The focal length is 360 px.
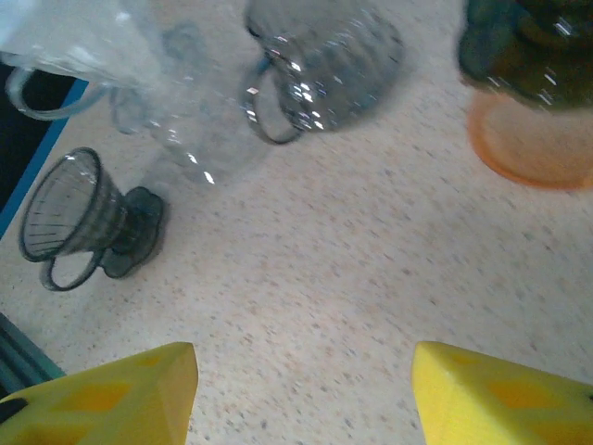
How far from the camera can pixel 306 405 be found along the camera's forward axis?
9.06 inches

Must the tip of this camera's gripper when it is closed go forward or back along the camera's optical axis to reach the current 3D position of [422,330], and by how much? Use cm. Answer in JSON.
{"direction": "forward", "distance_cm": 12.1}

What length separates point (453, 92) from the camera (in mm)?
261

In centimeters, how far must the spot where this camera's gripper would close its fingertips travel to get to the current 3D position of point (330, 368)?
15.1

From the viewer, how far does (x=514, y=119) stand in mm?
232

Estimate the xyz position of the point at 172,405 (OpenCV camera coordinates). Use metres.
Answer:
(-0.027, 0.039, 0.079)

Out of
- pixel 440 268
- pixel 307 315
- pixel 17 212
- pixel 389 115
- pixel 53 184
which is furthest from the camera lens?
pixel 17 212

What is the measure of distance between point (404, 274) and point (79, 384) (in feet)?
0.639

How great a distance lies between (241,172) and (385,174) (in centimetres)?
13.5

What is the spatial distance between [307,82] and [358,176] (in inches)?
3.01

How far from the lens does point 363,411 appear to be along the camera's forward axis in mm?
213

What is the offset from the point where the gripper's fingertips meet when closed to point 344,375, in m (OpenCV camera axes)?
(0.028, 0.058, 0.133)

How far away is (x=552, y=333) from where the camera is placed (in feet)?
0.606

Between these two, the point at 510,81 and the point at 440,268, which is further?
the point at 440,268

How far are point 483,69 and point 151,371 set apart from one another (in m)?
0.166

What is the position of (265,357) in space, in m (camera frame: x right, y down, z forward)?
(-0.023, 0.092, 0.255)

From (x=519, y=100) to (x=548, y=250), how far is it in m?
0.096

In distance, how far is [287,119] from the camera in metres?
0.298

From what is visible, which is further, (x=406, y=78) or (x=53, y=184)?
(x=53, y=184)

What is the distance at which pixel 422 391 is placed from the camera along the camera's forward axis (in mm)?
86

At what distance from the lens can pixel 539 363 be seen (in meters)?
0.183

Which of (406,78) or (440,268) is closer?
(440,268)

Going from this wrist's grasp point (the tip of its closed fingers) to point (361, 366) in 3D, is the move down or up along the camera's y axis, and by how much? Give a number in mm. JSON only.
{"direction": "down", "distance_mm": 52}

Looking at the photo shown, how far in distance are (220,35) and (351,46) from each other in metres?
0.259

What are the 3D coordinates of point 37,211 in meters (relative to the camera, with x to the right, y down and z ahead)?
(-0.240, -0.013, 0.331)

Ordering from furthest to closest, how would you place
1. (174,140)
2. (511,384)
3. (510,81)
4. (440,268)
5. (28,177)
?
(28,177) > (174,140) > (440,268) > (510,81) > (511,384)

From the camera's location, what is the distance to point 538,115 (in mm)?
226
